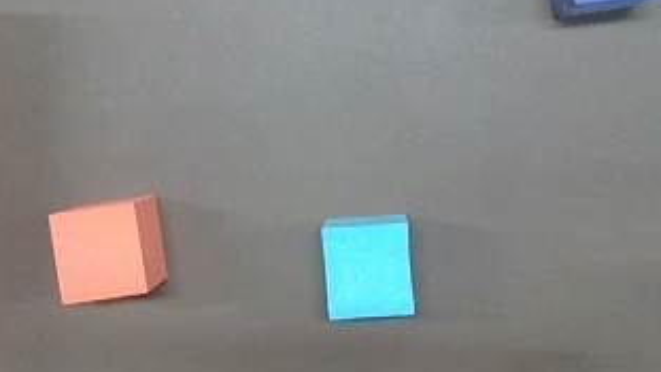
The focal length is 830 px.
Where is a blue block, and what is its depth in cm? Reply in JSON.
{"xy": [366, 249], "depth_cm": 54.3}
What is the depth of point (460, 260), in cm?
60.3
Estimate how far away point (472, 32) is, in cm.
59.0
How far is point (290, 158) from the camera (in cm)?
60.2
